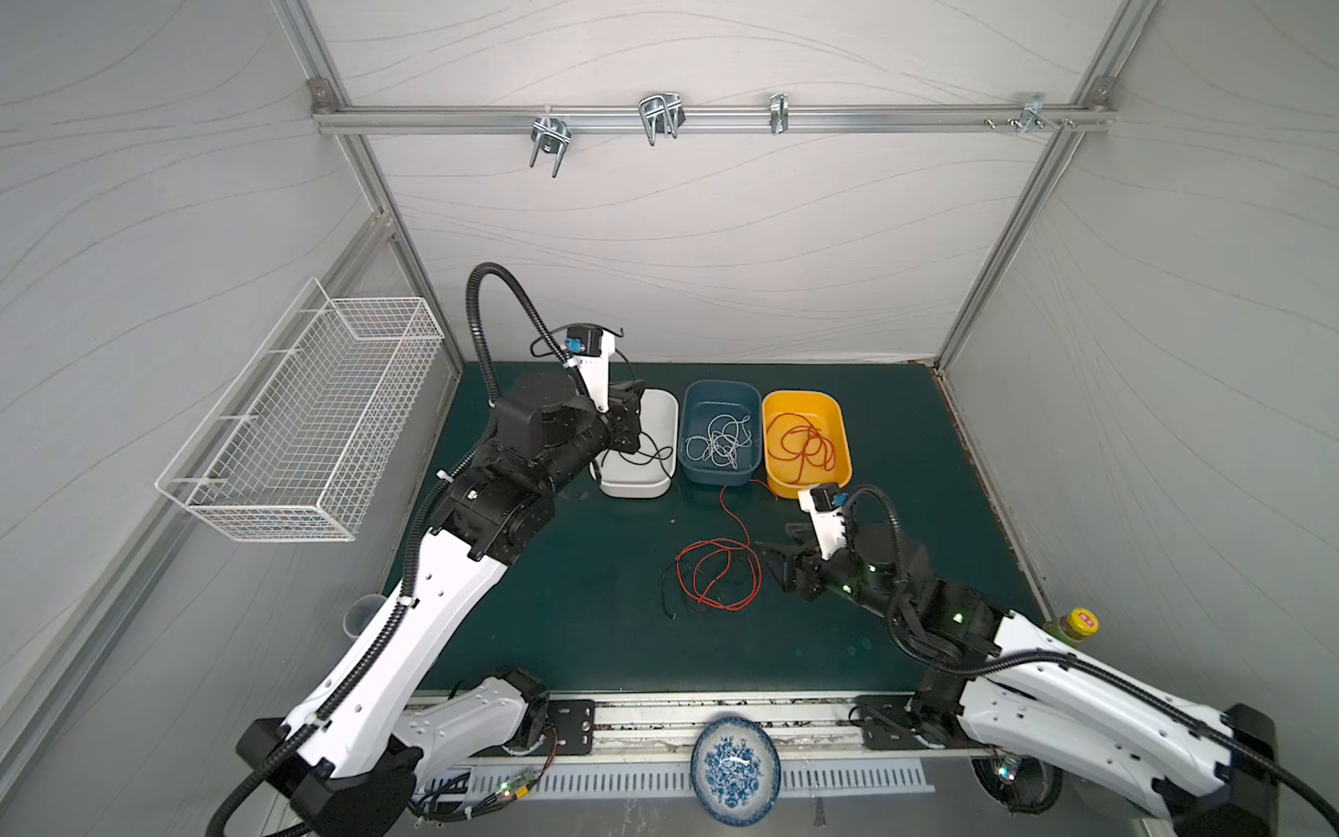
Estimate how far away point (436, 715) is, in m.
0.525
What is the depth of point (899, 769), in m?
0.724
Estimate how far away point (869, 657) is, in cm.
83.0
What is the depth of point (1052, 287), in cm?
91.9
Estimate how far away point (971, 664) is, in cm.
53.0
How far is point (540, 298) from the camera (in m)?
1.120
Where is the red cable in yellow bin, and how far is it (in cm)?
(790, 435), 110.0 cm
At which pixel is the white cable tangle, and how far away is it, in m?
(725, 432), 1.067 m
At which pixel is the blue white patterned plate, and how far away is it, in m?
(736, 772), 0.709 m
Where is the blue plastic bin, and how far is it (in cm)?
(720, 434), 106.2 cm
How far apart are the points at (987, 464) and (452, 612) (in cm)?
110.5
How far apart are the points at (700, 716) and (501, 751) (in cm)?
28.9
